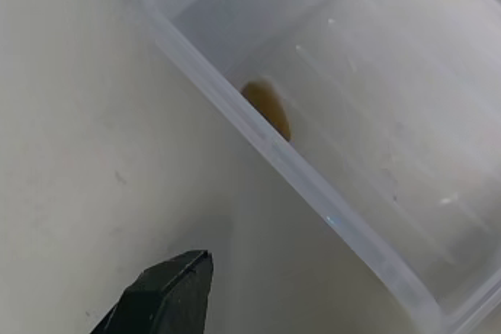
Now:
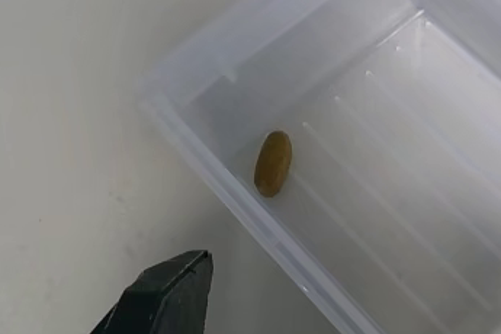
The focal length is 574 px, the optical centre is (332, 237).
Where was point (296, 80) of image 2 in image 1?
[289, 3]
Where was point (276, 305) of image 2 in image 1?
[274, 231]
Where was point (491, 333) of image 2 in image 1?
[490, 254]
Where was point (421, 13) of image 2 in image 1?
out of view
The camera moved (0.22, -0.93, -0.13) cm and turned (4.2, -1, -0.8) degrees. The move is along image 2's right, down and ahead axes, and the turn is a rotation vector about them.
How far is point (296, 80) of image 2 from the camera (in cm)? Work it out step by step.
Match in image 1: (289, 3)
Lens distortion: small
Without the rotation = (289, 3) rotated by (-4.2, 1, 0.8) degrees = (303, 50)
Disparity in y = 50 − 80 = -30 px
Pixels from centre = 50 − 237 = -187 px
Depth = (focal length × move down − pixels from centre × move ahead) ÷ disparity = (574 × (-0.93) − (-187) × (-0.13)) ÷ (-30) = (-533.82 − 24.31) ÷ (-30) = -558.13 ÷ (-30) = 18.6 cm
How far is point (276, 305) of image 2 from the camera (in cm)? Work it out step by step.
Match in image 1: (274, 231)
Lens distortion: small
Without the rotation = (274, 231) rotated by (-4.2, 1, 0.8) degrees = (284, 272)
Disparity in y = 272 − 305 = -33 px
Pixels from centre = 272 − 237 = 35 px
Depth = (focal length × move down − pixels from centre × move ahead) ÷ disparity = (574 × (-0.93) − 35 × (-0.13)) ÷ (-33) = (-533.82 − (-4.55)) ÷ (-33) = -529.27 ÷ (-33) = 16.0 cm
